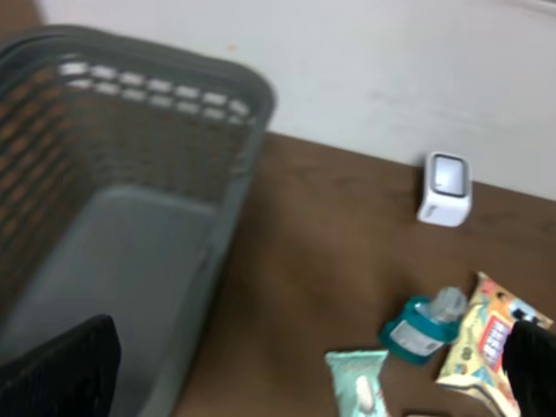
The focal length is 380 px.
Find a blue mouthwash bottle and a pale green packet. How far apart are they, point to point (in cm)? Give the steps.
Blue mouthwash bottle: at (425, 328), depth ≈ 47.2 cm
Pale green packet: at (356, 366), depth ≈ 50.5 cm
Offset across the image ≈ 10.5 cm
Depth offset = 50.5 - 47.2 = 3.3 cm
Distance = sqrt(offset across the image^2 + depth offset^2) = sqrt(10.5^2 + 3.3^2) = 11.0 cm
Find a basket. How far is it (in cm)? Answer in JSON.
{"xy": [108, 125], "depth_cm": 53.0}
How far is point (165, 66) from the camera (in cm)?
45.3
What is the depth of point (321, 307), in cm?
58.3
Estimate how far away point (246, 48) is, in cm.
66.2
